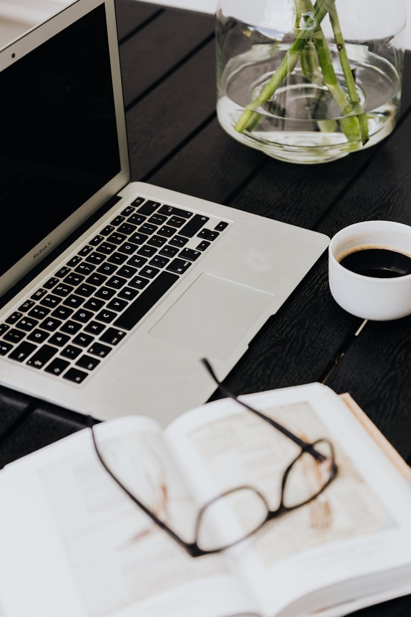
the depth at the eyeglass frame? (Unit: millimeters)

901 millimetres

the depth at the green plant stem at column 348, row 75? (Unit: millimeters)

1263 millimetres

the depth at the eyeglasses? (Unit: millimeters)

912 millimetres

the depth at the surface at column 371, row 419? (Unit: millimeters)

1037 millimetres

the depth at the keyboard key at column 145, row 301? (Unit: millimeters)

1140 millimetres

the depth at the surface at column 126, row 369? (Unit: millimeters)

1066 millimetres

The surface at column 406, row 176 is how far from the camera? (Unit: millimeters)

1341 millimetres

Compute the norm of the vector from the green plant stem at column 348, row 75 to the keyboard key at column 145, row 301. (Unit: millimeters)

356 millimetres

